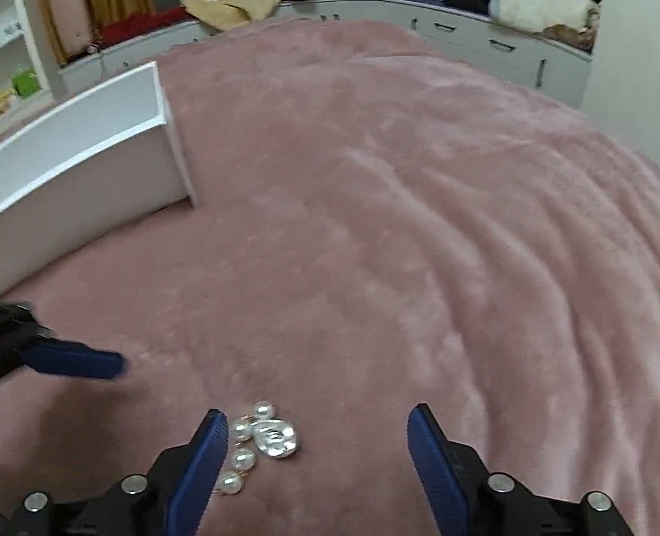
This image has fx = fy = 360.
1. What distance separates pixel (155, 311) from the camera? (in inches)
9.1 in
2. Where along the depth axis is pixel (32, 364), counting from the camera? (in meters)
0.123 m
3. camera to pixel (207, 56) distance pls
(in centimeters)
54.8 cm
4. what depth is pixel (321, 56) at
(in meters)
0.585 m
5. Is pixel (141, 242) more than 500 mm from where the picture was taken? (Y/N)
N
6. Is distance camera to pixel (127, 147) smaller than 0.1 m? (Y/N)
N
